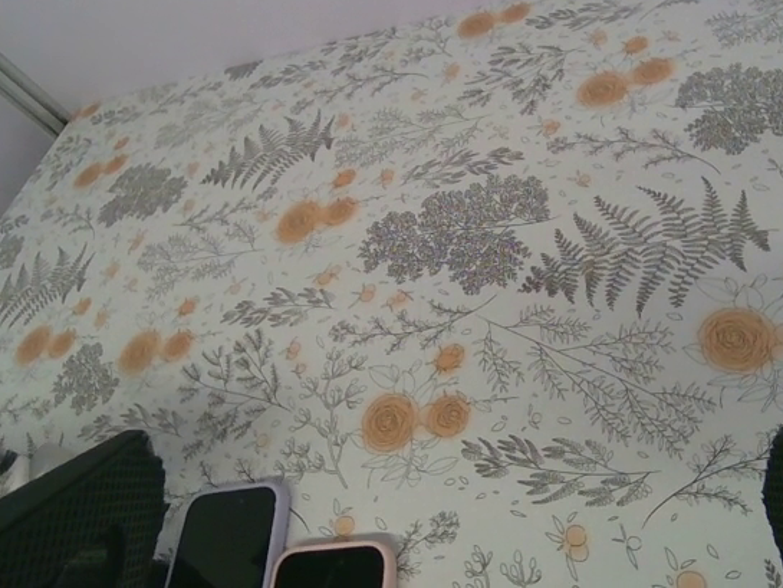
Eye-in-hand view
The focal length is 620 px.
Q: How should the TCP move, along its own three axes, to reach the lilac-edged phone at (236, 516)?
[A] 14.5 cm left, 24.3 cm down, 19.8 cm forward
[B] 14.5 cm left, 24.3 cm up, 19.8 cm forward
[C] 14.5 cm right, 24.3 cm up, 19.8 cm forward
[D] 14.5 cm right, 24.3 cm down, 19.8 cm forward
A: A
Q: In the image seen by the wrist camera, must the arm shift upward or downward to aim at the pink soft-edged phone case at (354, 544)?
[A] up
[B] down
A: B
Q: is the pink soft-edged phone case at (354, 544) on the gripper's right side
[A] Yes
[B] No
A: B
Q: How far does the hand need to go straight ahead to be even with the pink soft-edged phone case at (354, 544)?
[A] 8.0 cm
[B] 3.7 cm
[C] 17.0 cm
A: C
